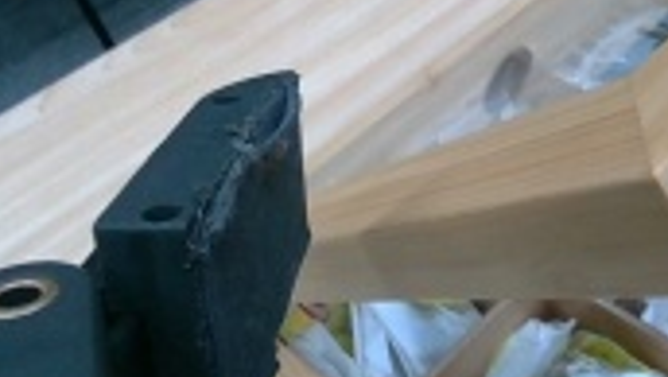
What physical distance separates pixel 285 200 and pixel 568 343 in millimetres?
157

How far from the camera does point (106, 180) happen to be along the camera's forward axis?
43.9 cm

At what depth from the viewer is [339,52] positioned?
0.472m

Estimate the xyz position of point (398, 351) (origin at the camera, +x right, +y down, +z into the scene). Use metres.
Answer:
(0.020, 0.050, 0.260)

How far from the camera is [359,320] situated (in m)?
0.266

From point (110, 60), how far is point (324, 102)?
146 millimetres

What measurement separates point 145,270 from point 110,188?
0.367 m

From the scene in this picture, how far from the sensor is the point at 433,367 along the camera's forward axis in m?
0.231

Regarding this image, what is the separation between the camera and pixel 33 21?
1948mm

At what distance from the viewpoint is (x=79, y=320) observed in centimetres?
7.4

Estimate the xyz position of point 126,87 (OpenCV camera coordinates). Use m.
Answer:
(-0.112, -0.057, 0.493)

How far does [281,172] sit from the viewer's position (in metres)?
0.101

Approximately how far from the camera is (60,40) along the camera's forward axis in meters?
1.874

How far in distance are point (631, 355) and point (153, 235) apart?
183 mm

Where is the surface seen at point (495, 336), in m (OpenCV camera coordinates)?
(0.046, 0.042, 0.238)

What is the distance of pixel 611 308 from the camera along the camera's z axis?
229mm

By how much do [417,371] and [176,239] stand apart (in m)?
0.189
